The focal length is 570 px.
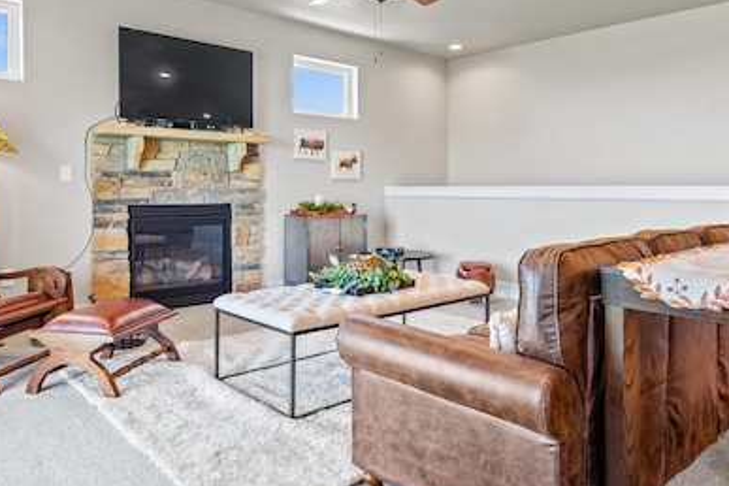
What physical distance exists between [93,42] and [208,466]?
3564mm

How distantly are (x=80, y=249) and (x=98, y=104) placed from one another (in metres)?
1.15

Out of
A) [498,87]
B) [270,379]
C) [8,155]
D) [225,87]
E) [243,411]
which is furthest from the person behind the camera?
[498,87]

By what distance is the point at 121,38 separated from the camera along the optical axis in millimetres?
4366

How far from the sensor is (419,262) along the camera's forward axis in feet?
20.9

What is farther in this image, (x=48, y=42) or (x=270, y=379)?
(x=48, y=42)

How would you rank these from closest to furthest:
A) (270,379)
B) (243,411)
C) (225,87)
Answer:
(243,411)
(270,379)
(225,87)

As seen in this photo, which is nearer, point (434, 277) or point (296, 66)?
point (434, 277)

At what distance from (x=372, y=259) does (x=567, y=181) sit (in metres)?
3.47

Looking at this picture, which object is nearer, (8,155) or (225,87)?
(8,155)

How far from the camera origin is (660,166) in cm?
559

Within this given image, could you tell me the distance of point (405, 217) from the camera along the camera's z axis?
6514 mm

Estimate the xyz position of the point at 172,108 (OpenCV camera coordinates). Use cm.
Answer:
(-163, -114, 469)

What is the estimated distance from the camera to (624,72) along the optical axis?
572 centimetres

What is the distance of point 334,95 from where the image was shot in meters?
6.13

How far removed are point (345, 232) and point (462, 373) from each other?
4.15 metres

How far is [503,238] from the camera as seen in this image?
18.8 ft

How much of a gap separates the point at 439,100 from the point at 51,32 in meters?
4.47

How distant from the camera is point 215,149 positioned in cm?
510

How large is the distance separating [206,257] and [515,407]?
4142mm

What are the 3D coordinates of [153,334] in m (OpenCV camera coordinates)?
(-1.24, 0.53, 3.30)

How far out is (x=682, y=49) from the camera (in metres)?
5.36

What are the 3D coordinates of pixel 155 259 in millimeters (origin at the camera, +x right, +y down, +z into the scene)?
(-1795, 131, 4807)
